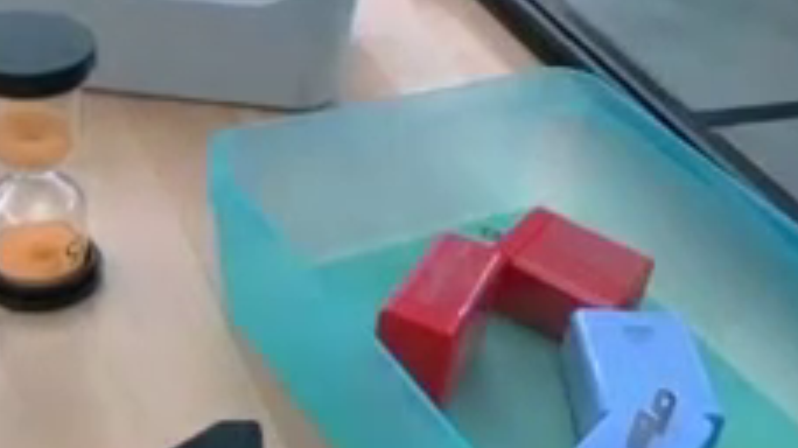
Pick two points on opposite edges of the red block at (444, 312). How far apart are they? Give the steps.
True size ~ 3.1 cm
Edges: (399, 287), (478, 331)
Size in pixels = sqrt((478 - 399)**2 + (331 - 287)**2) = 90 px
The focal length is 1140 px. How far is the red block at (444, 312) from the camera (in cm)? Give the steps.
Depth = focal length * true size / size in pixels = 1140 * 3.1 / 90 = 39.3 cm
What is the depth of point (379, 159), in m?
0.46
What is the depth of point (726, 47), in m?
2.81
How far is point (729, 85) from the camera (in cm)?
263.2
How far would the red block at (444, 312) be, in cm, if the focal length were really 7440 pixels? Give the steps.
Depth = focal length * true size / size in pixels = 7440 * 3.1 / 90 = 256.3 cm
